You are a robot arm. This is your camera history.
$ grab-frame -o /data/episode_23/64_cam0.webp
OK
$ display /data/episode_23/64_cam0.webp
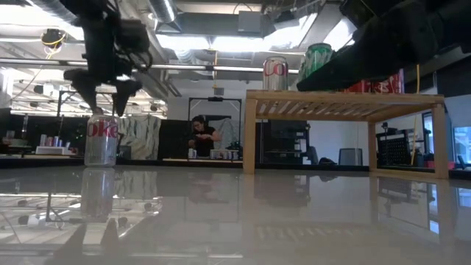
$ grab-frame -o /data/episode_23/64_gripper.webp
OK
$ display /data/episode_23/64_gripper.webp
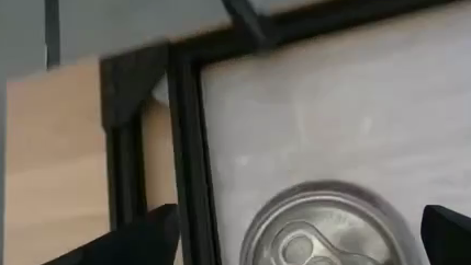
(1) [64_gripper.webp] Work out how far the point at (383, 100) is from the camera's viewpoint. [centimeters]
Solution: about 24.1 cm
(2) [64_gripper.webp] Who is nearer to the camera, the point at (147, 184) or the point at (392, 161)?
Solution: the point at (392, 161)
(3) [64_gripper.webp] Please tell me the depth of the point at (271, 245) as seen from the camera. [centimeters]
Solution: about 24.0 cm
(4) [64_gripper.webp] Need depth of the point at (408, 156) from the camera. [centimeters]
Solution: about 22.7 cm
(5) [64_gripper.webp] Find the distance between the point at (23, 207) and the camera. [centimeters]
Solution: about 30.3 cm
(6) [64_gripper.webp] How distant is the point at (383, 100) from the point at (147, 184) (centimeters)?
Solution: about 18.4 cm
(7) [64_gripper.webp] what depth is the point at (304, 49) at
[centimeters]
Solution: about 26.8 cm
